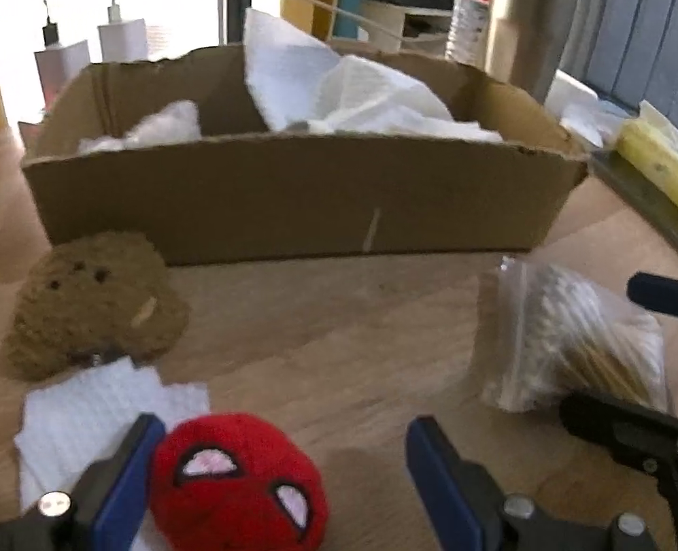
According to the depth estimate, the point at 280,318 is 168 millimeters from the camera.
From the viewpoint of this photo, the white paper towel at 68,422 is 100 millimeters away.
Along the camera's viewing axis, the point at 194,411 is 122 millimeters out.
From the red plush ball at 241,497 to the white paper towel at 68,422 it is 61 millimeters.
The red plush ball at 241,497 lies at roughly 86 millimeters from the camera.
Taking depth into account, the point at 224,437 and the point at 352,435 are 54 millimeters apart.
